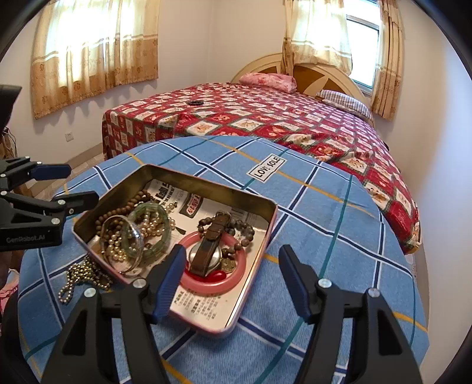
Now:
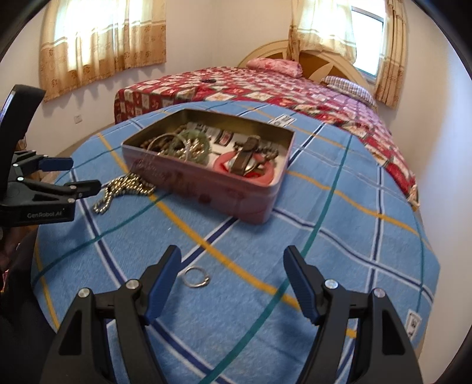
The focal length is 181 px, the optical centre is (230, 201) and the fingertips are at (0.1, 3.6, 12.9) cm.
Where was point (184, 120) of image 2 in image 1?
[149, 178]
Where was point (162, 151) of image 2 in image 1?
[115, 236]
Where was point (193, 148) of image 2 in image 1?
[152, 225]
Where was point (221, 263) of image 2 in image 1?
[177, 378]
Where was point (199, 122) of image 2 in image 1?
[164, 179]
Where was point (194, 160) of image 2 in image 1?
[149, 251]
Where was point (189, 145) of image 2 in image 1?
[146, 225]
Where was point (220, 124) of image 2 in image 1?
[187, 185]
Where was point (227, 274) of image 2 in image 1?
out of view
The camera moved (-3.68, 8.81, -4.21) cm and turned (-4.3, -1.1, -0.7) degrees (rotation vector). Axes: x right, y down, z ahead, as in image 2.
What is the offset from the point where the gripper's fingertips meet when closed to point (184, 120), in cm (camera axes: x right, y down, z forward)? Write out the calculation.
Match in image 1: (149, 178)
Lens distortion: too large to triangulate
Estimated depth ~ 29.6 cm
Right of the camera ~ -8.2 cm
Down from the camera ~ -14.6 cm
Offset = (right, down, depth) - fingertips = (-8.2, -14.6, 29.6) - (0.1, 3.6, 12.9) = (-8.3, -18.2, 16.7) cm
Is that point where the fingertips would close? no
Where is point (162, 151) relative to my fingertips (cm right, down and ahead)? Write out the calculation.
Match in image 1: (115, 236)
Lens distortion: too large to triangulate
Estimated depth ~ 22.7 cm
Right of the camera ~ -9.2 cm
Down from the camera ~ -6.8 cm
Offset = (right, down, depth) - fingertips = (-9.2, -6.8, 22.7) - (0.1, 3.6, 12.9) = (-9.3, -10.4, 9.8) cm
Is that point where the fingertips would close? no
